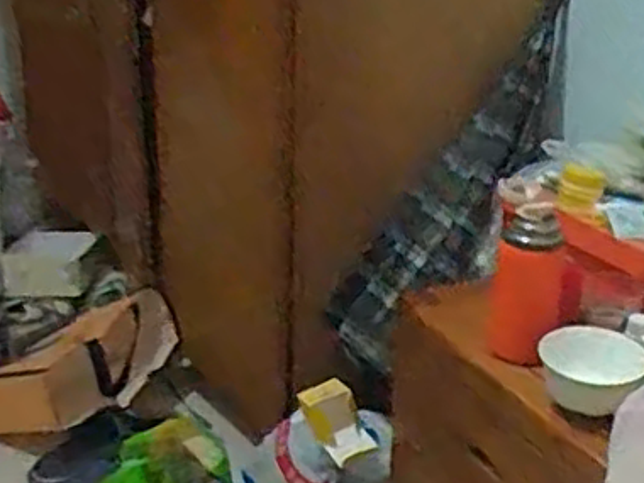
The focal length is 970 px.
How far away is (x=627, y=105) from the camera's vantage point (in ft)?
4.816

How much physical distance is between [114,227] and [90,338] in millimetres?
872

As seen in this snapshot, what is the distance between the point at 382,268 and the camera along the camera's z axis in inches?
62.82

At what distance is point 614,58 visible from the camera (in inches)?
58.74

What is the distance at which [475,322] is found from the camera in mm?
1320

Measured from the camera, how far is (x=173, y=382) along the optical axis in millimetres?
1923

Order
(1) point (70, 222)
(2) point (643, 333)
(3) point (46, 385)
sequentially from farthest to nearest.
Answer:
(1) point (70, 222), (3) point (46, 385), (2) point (643, 333)

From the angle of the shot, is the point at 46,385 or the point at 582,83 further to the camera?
the point at 46,385

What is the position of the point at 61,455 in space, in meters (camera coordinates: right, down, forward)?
(-0.438, 0.366, 1.727)

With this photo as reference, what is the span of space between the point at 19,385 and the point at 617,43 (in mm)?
1241

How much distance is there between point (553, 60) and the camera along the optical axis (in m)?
1.607

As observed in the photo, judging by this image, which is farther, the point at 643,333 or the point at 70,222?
the point at 70,222

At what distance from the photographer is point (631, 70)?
1468mm

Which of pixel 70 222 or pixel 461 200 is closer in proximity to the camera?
pixel 461 200

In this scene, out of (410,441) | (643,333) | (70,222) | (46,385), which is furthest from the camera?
(70,222)

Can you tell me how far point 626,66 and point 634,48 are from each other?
0.101 feet

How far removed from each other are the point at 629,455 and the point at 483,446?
1.976 feet

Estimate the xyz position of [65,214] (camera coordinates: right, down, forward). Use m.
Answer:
(-0.654, -0.067, 2.653)

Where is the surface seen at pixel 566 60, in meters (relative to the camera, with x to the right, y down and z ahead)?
(0.403, -0.300, 1.577)

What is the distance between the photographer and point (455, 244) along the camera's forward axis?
1.556 metres

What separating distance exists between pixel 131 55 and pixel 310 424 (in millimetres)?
1056

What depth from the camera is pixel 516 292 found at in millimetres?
1280

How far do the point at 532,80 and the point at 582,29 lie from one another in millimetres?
124
